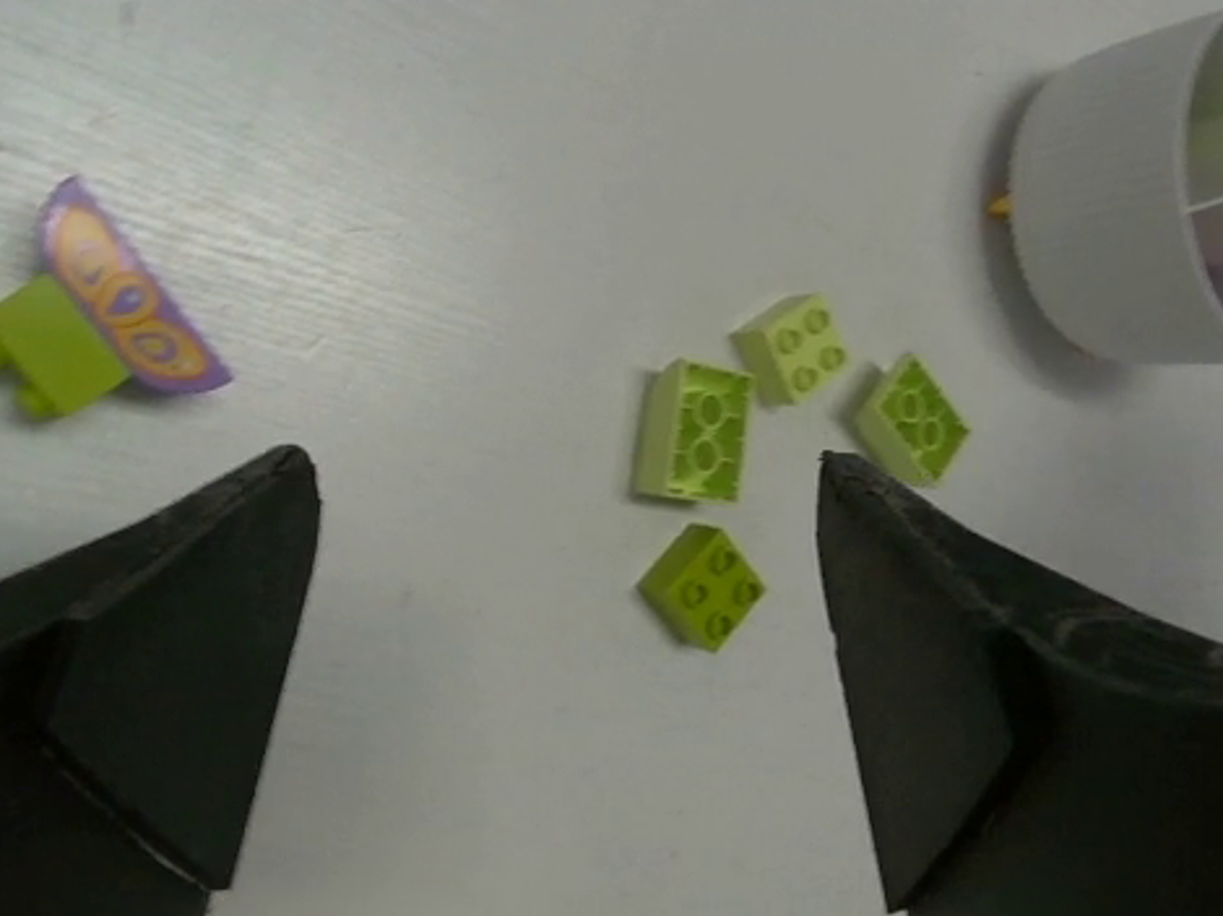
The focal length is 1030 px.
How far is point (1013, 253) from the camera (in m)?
0.475
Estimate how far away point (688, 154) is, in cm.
38.2
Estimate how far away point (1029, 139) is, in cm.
44.5
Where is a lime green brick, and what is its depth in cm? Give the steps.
Position in the image: (703, 584)
Opposite edges: (666, 549), (741, 624)
Span in the image = √((741 − 666)² + (624 − 549)²) = 106 px
Physical span ≈ 3.8 cm
Depth = focal length × physical span / span in the image = 1030 × 3.8 / 106 = 36.9 cm
